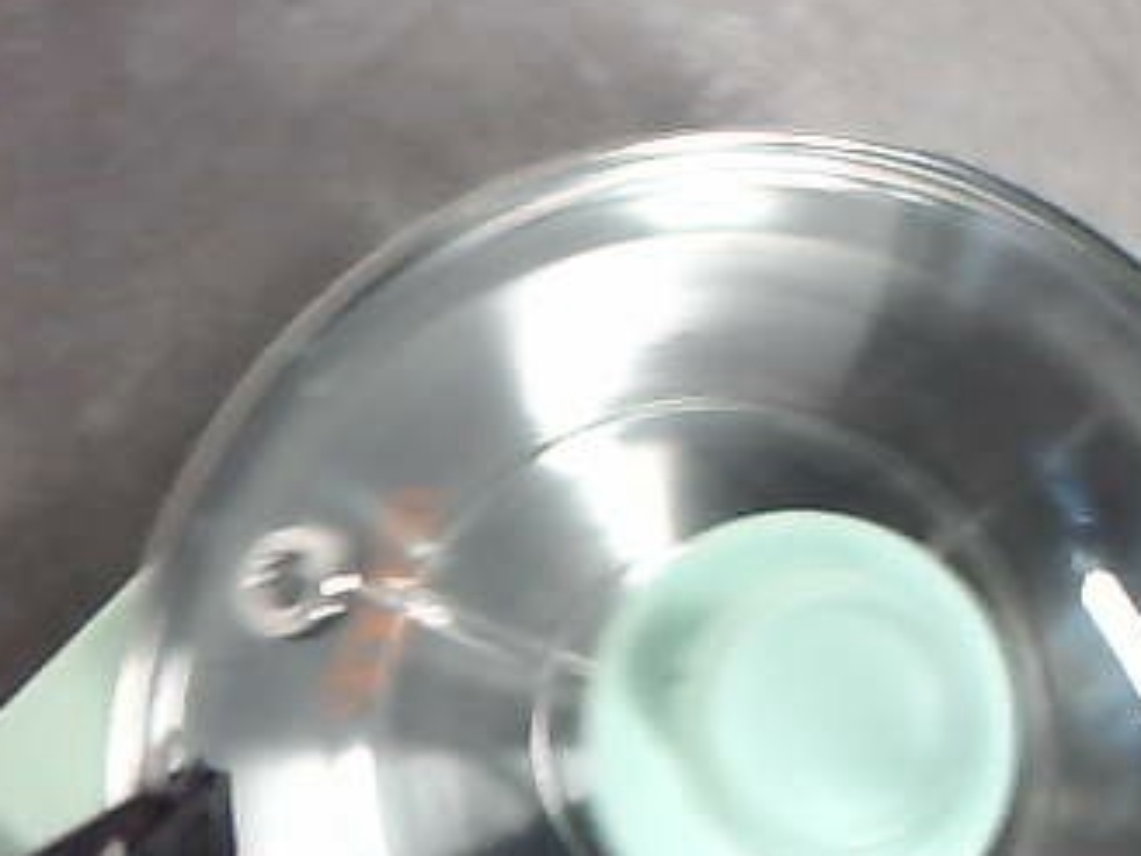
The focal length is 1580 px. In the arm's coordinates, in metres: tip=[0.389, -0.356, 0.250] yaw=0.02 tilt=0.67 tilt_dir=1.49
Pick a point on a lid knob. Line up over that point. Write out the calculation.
Lid knob: at (798, 732)
Where the gripper would land: (751, 829)
Error right in the picture: about 0.004 m
Error up in the picture: about 0.009 m
Picture right, in the arm's axes = (cos(yaw), sin(yaw)) = (cos(0.02), sin(0.02)) = (1.000, 0.020)
Picture up, in the arm's axes = (-sin(yaw), cos(yaw)) = (-0.020, 1.000)
Move = error right * picture right + error up * picture up = 0.004 * (1.000, 0.020) + 0.009 * (-0.020, 1.000) = (0.004, 0.009) m
Goal = tip + move = (0.389, -0.356) + (0.004, 0.009) = (0.393, -0.347) m
Distance to move = sqrt(0.004^2 + 0.009^2) = 0.010 m
Lined up already (within 0.02 m)? 0.010 < 0.02, so yes
